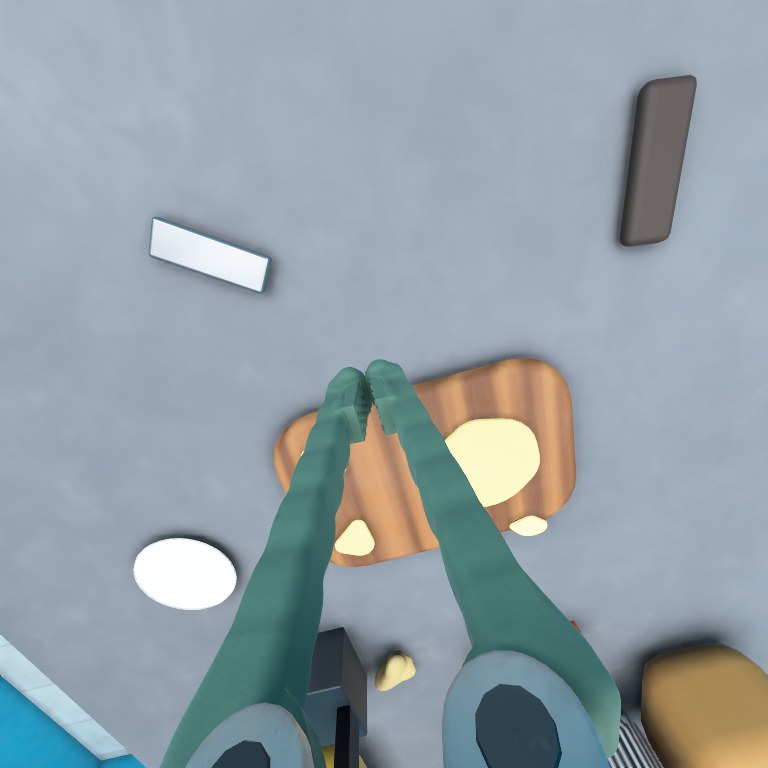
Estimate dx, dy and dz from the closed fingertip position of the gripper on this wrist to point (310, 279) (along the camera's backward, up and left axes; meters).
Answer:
(-0.080, 0.081, 0.048)

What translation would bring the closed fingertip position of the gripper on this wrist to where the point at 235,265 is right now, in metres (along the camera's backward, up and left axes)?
(-0.064, 0.086, 0.097)

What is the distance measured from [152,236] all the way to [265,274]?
7.6 cm

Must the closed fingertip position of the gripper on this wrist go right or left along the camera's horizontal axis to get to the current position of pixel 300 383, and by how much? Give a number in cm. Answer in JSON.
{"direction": "left", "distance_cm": 6.3}

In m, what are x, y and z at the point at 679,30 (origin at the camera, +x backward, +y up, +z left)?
(-0.212, 0.224, -0.187)

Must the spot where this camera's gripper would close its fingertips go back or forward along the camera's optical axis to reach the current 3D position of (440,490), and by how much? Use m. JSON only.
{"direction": "back", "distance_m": 0.091}

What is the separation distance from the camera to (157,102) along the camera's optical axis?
0.687ft

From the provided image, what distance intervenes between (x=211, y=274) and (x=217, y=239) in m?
0.02

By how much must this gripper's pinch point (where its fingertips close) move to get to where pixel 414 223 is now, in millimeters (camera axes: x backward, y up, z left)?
(-70, 119, -30)

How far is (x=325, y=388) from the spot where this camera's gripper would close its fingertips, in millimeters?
120

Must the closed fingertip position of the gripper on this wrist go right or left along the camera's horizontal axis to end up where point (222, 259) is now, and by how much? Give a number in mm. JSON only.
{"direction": "left", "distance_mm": 106}

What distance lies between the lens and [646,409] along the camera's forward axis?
1.025 feet

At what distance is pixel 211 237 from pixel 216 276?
2.6 centimetres

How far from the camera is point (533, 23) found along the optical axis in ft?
0.68

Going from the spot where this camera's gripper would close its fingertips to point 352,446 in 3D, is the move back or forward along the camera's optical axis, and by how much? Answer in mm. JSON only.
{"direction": "forward", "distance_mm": 113}

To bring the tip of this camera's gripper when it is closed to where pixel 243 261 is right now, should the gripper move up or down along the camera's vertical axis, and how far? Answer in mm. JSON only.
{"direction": "up", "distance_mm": 89}

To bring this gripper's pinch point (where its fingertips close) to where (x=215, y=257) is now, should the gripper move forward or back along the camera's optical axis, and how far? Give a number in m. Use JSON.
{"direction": "forward", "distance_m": 0.061}

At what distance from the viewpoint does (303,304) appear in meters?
0.26

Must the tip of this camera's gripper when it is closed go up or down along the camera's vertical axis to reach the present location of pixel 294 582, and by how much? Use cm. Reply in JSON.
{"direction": "down", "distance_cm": 3.9}

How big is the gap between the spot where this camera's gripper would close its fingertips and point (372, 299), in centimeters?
11.1
